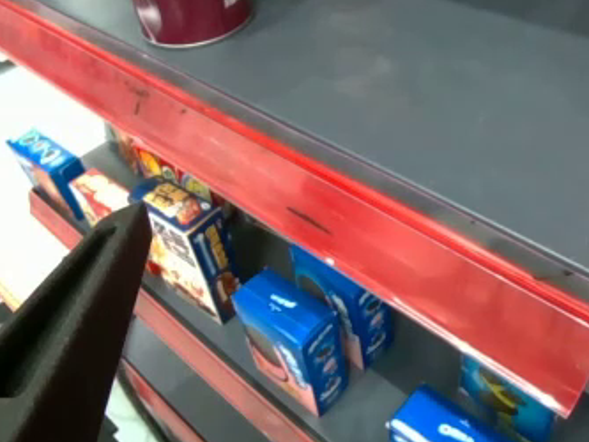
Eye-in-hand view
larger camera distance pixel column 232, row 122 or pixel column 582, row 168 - Pixel column 232, row 122
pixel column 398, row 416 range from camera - 43.7 centimeters
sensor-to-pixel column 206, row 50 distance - 32.8 centimeters
